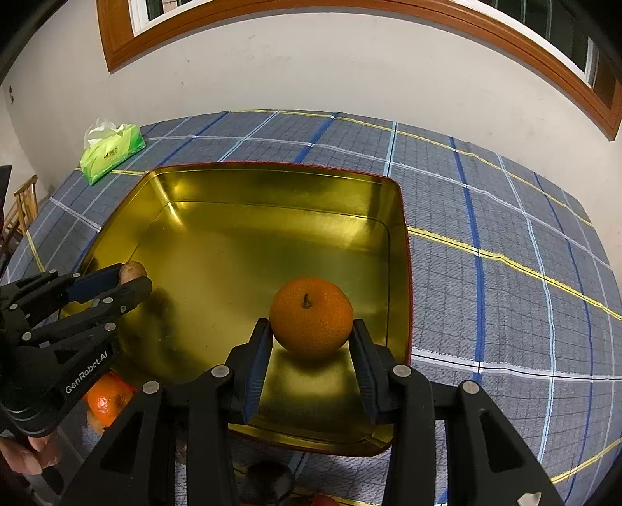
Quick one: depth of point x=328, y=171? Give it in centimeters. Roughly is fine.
17 centimeters.
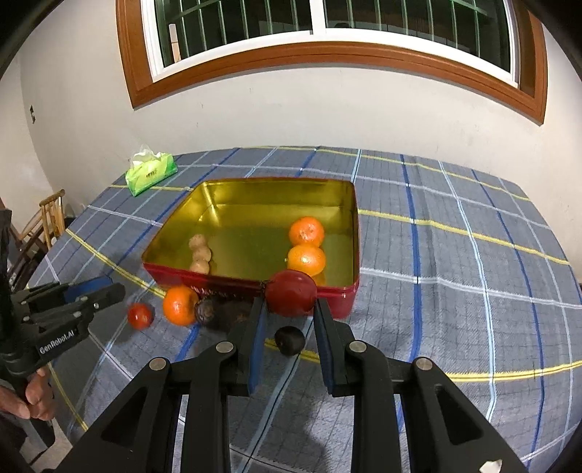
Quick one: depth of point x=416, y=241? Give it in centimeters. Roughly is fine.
26 centimeters.
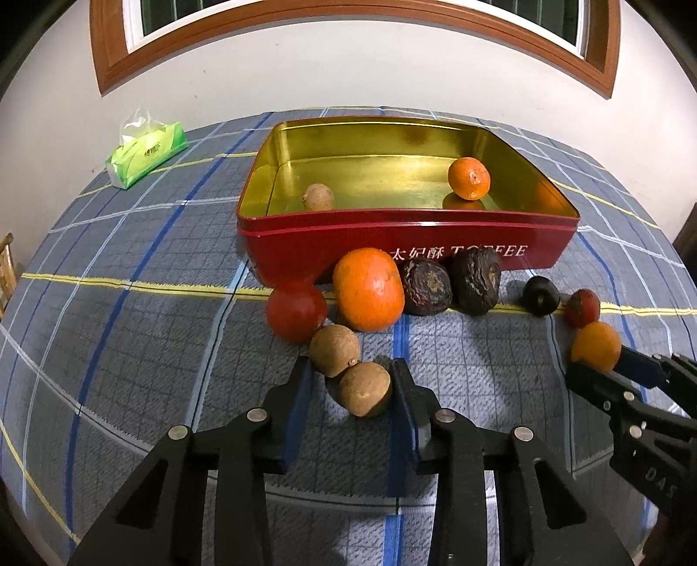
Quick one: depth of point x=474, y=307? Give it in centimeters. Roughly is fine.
14 centimeters.
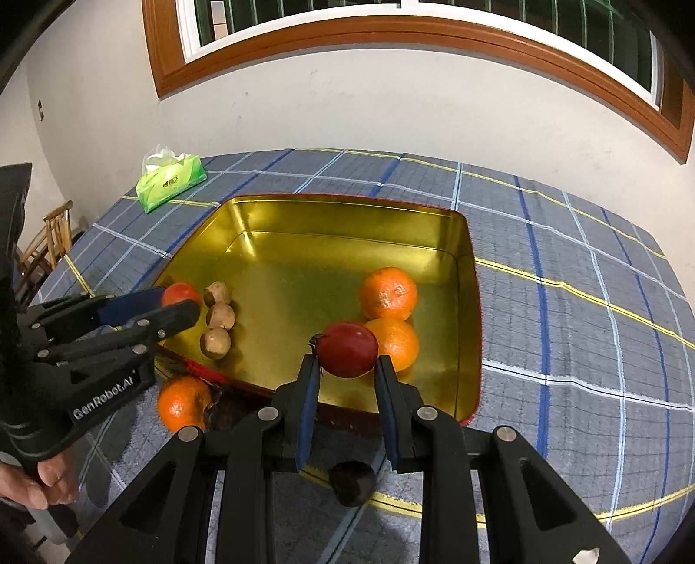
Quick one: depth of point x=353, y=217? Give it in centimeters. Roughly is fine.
24 centimeters.
